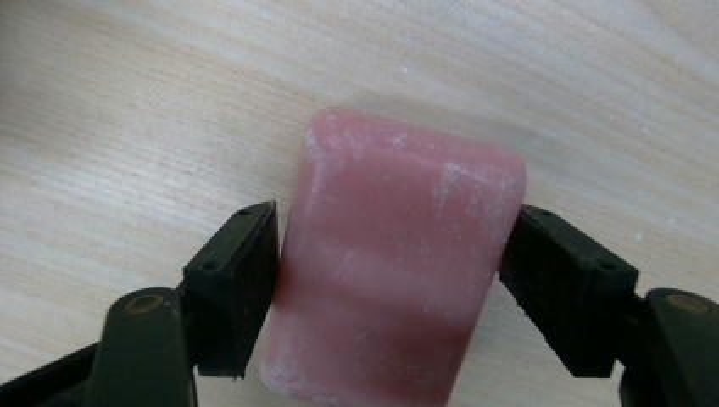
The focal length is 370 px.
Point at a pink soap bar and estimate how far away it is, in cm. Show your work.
Pixel: (411, 190)
Opposite edges: (286, 245), (486, 291)
Size in the image = sqrt((486 - 286)^2 + (291 - 245)^2) = 205 px
Real size ≈ 4.3 cm
Depth = focal length * real size / size in the image = 370 * 4.3 / 205 = 7.8 cm
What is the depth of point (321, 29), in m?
0.099
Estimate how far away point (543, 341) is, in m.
0.125
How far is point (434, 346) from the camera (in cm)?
8.0
